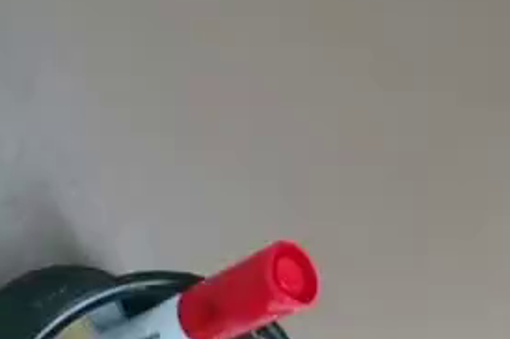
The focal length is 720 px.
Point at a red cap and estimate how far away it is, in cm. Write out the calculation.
Position in the image: (267, 285)
Endpoints: (232, 265), (262, 325)
Span in pixels = √((262 - 232)² + (325 - 265)²) = 67 px
Real span ≈ 1.4 cm
Depth = focal length × real span / span in pixels = 720 × 1.4 / 67 = 15.0 cm
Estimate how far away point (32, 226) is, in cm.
25.7
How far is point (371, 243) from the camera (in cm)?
31.7
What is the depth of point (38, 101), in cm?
25.8
